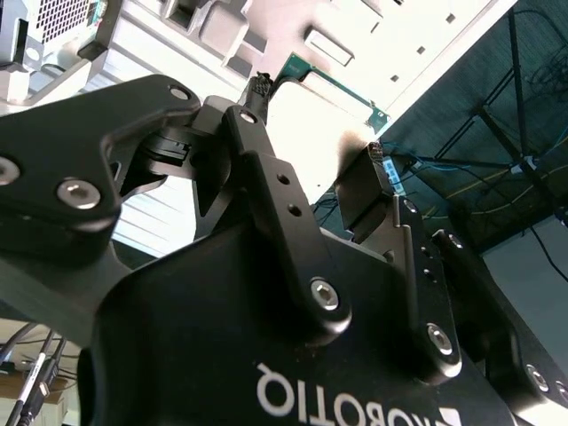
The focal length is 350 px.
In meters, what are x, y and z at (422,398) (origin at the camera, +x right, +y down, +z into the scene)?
(0.029, 0.039, 0.073)

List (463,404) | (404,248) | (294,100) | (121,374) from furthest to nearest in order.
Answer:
(294,100), (404,248), (463,404), (121,374)

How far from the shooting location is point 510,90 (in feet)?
3.780

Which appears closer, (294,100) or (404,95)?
(294,100)

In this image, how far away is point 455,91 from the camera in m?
1.164

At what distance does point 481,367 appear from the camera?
0.334 ft

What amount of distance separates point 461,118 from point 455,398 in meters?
1.346

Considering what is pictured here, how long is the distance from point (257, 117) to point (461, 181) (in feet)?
4.943

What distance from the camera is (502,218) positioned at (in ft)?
5.140

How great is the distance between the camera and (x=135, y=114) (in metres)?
0.089

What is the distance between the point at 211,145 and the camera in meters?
0.114

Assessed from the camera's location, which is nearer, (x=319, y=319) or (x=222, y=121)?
(x=319, y=319)

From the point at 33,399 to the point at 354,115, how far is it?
70.2cm

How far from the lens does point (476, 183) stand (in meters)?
1.435

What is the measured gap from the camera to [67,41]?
324mm

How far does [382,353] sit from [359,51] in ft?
1.271

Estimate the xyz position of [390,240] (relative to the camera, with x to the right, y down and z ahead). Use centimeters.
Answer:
(3.5, 0.9, 11.4)

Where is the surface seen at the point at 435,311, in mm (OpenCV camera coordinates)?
(38, 24, 86)

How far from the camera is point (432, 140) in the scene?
129.4 centimetres

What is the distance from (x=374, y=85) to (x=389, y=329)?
0.396m

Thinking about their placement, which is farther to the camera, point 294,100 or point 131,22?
point 131,22

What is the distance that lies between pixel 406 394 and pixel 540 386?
0.145ft

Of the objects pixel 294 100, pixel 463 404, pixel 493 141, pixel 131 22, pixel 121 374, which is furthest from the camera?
pixel 493 141
